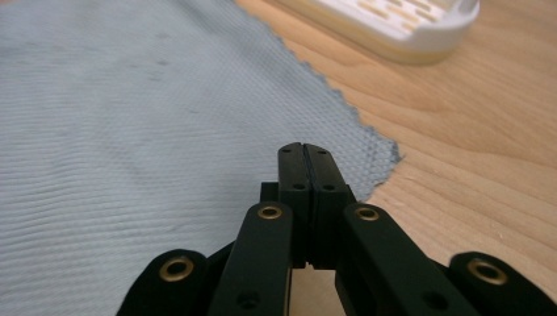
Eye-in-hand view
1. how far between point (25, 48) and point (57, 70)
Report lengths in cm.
About 3.0 cm
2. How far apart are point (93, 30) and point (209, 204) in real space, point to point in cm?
About 13.9 cm
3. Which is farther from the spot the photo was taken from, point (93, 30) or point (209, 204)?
Point (93, 30)
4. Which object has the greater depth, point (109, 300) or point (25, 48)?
Point (25, 48)
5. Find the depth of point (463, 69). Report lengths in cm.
About 16.9 cm
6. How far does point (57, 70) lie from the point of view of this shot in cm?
About 15.6 cm
